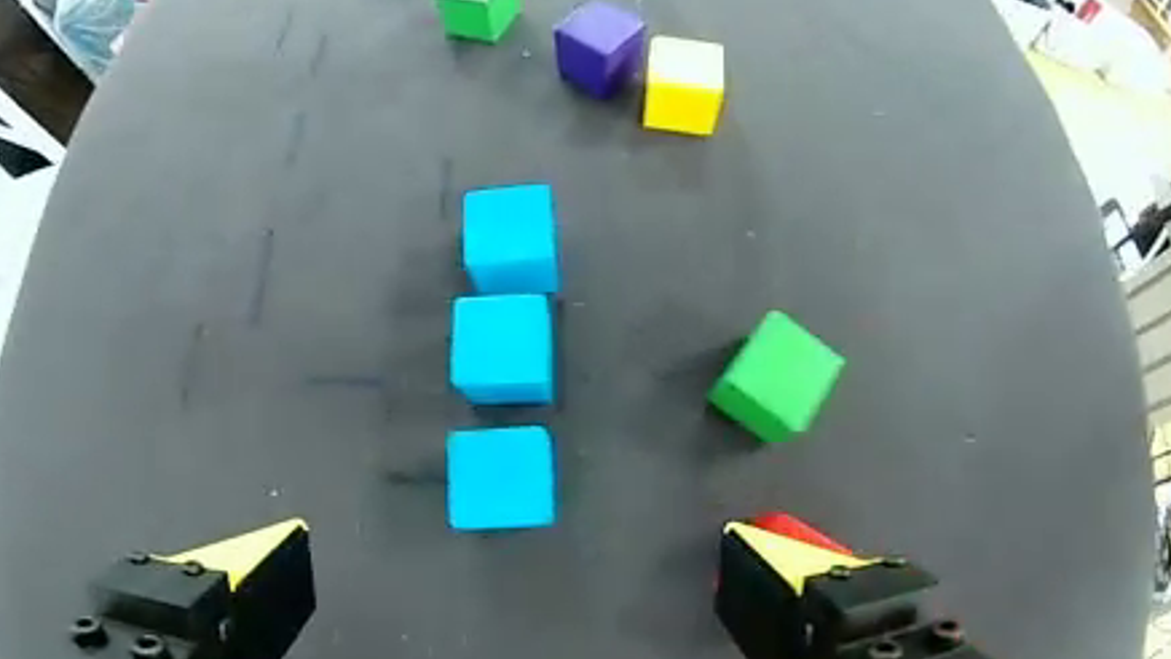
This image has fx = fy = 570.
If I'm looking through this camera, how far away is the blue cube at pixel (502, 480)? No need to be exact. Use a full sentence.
Looking through the camera, the blue cube at pixel (502, 480) is about 17 cm away.

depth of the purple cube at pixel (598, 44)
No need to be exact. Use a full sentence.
The photo places the purple cube at pixel (598, 44) at a depth of 22 cm.

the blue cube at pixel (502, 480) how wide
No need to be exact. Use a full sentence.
A gripper closing on the blue cube at pixel (502, 480) needs an opening of about 3 cm.

